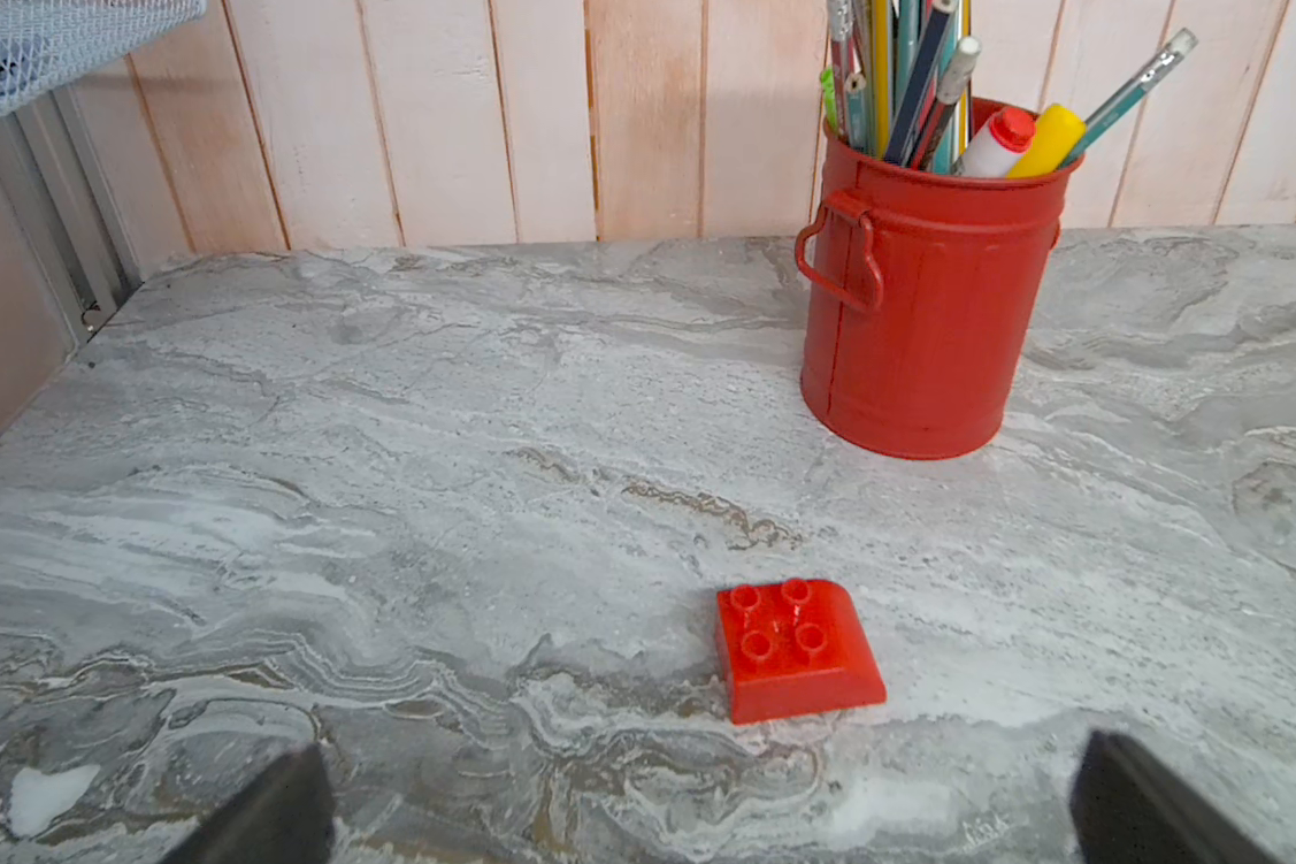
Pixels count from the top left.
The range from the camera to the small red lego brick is 9.2 inches.
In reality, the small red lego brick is 1.7 inches wide.
